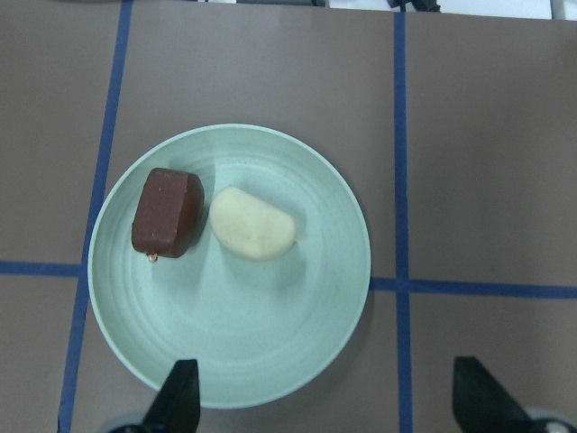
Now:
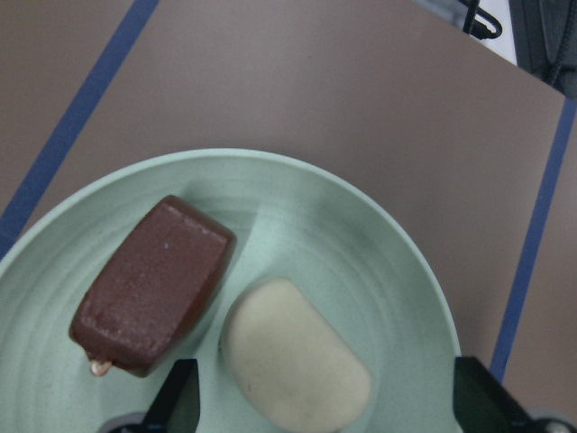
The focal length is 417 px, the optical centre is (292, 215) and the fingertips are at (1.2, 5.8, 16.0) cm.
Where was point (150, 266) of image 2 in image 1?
[156, 202]
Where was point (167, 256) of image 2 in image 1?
[162, 194]
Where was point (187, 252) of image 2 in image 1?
[170, 189]
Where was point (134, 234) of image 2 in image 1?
[144, 191]
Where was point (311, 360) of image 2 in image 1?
[254, 218]
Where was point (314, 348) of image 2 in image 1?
[253, 211]
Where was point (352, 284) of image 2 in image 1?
[284, 182]
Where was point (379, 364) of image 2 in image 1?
[318, 220]
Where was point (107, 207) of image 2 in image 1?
[133, 188]
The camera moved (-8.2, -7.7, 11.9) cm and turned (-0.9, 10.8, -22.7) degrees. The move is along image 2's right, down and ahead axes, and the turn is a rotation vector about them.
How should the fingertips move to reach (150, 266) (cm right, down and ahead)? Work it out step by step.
Same point in image 1: (156, 202)
Lens distortion: small
Corrected for the turn = (156, 202) rotated by (0.9, -10.8, 22.7) degrees = (83, 122)
Shift in y = 122 − 266 = -144 px
Pixels from centre = 122 − 215 = -93 px
Depth = (focal length × move down − pixels from centre × move ahead) ÷ shift = (417 × (-7.7) − (-93) × 11.9) ÷ (-144) = (-3210.9 − (-1106.7)) ÷ (-144) = -2104.2 ÷ (-144) = 14.6 cm
Right of the camera = (x − centre x) × depth ÷ focal length = (150 − 292) × 14.6 ÷ 417 = -5.0 cm
Down from the camera = (y − centre y) × depth ÷ focal length = (266 − 215) × 14.6 ÷ 417 = 1.8 cm
Offset = (right, down, depth) − fingertips = (-5.0, 1.8, 14.6) − (1.2, 5.8, 16.0) = (-6.2, -4.0, -1.4) cm
Would the fingertips close on that exact spot? no
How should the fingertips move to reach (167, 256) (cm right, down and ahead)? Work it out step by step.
Same point in image 1: (162, 194)
Lens distortion: small
Corrected for the turn = (162, 194) rotated by (0.9, -10.8, 22.7) degrees = (93, 117)
Shift in y = 117 − 256 = -139 px
Pixels from centre = 117 − 215 = -98 px
Depth = (focal length × move down − pixels from centre × move ahead) ÷ shift = (417 × (-7.7) − (-98) × 11.9) ÷ (-139) = (-3210.9 − (-1166.2)) ÷ (-139) = -2044.7 ÷ (-139) = 14.7 cm
Right of the camera = (x − centre x) × depth ÷ focal length = (167 − 292) × 14.7 ÷ 417 = -4.4 cm
Down from the camera = (y − centre y) × depth ÷ focal length = (256 − 215) × 14.7 ÷ 417 = 1.4 cm
Offset = (right, down, depth) − fingertips = (-4.4, 1.4, 14.7) − (1.2, 5.8, 16.0) = (-5.6, -4.4, -1.3) cm
Would the fingertips close on that exact spot? no
